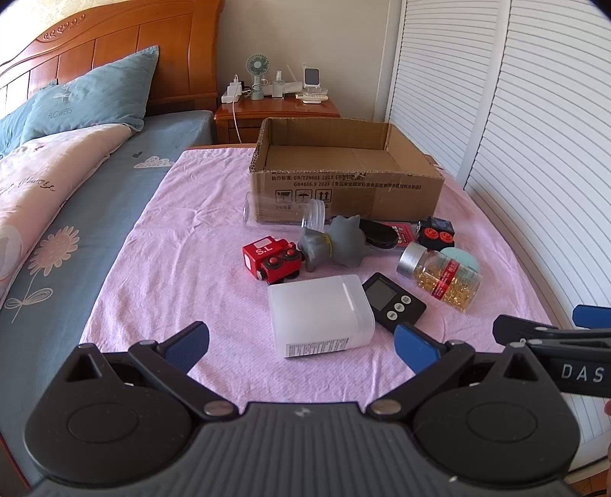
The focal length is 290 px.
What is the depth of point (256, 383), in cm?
22.0
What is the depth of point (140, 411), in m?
0.052
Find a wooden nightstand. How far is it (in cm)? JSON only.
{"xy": [251, 112], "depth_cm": 95.2}
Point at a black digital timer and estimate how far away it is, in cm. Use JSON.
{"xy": [393, 304], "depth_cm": 27.6}
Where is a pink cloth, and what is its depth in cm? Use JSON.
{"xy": [179, 271], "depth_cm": 30.8}
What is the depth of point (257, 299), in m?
0.287
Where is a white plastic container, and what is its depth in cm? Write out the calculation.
Location: (321, 314)
Edges: (272, 322), (371, 308)
Span in pixels = √((371 − 272)² + (322 − 308)²) = 100 px
Real span ≈ 8.3 cm
Distance = focal length × real span ÷ span in pixels = 290 × 8.3 ÷ 100 = 24.1 cm
